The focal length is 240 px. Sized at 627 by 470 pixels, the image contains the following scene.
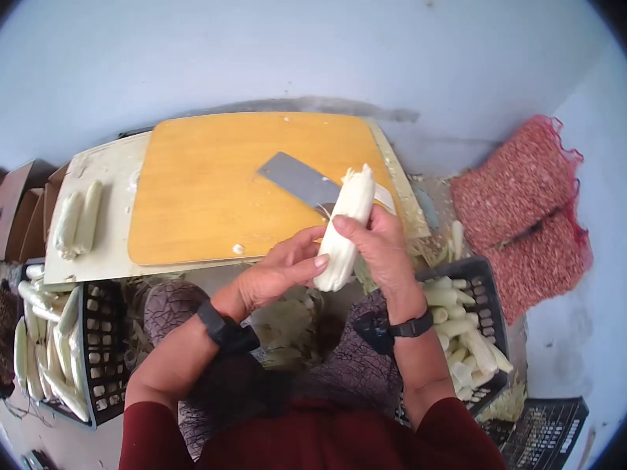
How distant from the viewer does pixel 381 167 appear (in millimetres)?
588

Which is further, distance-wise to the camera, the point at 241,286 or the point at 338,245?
the point at 338,245

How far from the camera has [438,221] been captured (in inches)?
36.88

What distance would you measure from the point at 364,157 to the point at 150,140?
0.551 metres

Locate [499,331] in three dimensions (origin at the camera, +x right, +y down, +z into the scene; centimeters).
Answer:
(56.1, 28.7, 51.8)

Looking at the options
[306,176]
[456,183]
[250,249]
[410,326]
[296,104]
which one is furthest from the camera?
[456,183]

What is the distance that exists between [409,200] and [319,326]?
0.438 meters

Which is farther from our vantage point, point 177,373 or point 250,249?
point 250,249

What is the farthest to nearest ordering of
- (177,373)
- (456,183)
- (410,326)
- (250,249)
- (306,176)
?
(456,183) > (306,176) > (250,249) > (410,326) > (177,373)

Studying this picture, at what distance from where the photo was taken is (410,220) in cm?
54.3

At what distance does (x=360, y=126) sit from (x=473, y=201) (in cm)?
56.4

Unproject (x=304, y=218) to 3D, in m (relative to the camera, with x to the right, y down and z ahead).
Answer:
(-0.018, -0.033, 0.471)

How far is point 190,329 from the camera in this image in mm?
240

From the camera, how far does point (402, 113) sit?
679 millimetres

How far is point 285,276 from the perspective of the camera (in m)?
0.257

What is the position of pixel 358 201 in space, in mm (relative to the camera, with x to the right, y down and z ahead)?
(55, -41, 290)

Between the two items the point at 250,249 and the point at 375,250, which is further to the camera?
the point at 250,249

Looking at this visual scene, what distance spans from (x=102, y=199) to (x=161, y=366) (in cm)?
43.5

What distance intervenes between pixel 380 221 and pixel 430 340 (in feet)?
0.584

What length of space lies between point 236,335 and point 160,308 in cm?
11.1

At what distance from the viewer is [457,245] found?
87.2 centimetres

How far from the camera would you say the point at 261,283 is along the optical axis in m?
0.260

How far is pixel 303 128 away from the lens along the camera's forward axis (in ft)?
1.875
